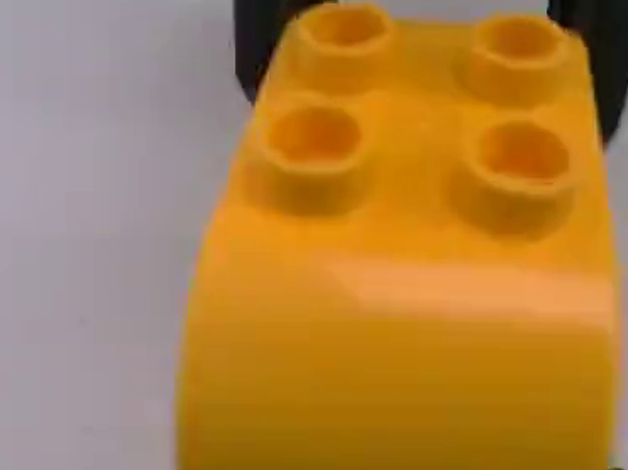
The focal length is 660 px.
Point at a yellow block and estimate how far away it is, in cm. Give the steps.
Position in the image: (403, 335)
Edges: (199, 265), (617, 300)
Size in pixels = sqrt((617 - 199)^2 + (300 - 265)^2) = 419 px
Real size ≈ 3.1 cm
Depth = focal length * real size / size in pixels = 660 * 3.1 / 419 = 4.9 cm
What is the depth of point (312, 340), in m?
0.048
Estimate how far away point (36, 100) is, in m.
0.167
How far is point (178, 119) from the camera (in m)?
0.164
